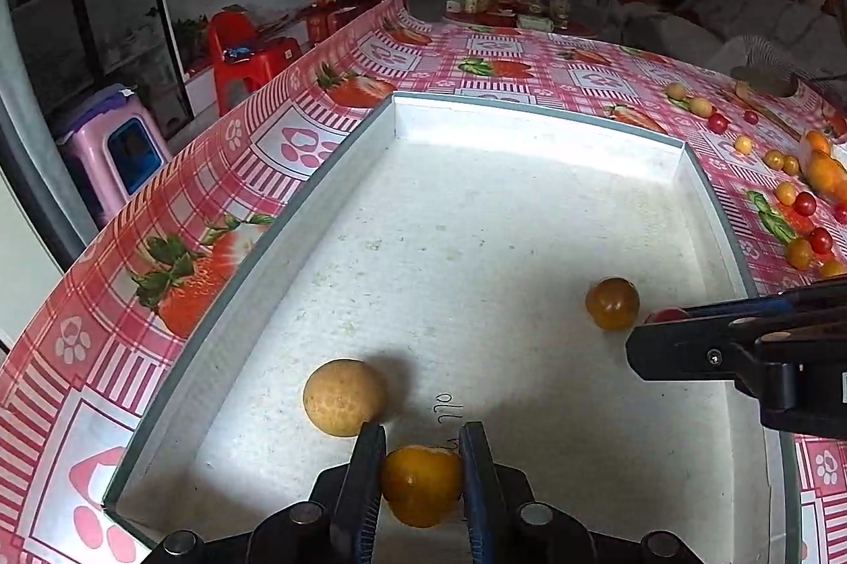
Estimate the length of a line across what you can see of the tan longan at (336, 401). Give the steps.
True size ≈ 2.8 cm
Edges: (307, 416), (385, 378)
Size in the image = √((385 − 307)² + (416 − 378)²) = 87 px
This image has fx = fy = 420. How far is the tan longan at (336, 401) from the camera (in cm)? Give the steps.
Distance from the camera = focal length × true size ÷ size in the image = 420 × 2.8 ÷ 87 = 13.5 cm
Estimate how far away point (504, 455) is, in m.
0.134
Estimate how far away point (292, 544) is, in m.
0.068
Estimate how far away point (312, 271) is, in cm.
19.4
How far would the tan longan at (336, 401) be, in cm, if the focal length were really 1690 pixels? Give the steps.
Distance from the camera = focal length × true size ÷ size in the image = 1690 × 2.8 ÷ 87 = 54.4 cm
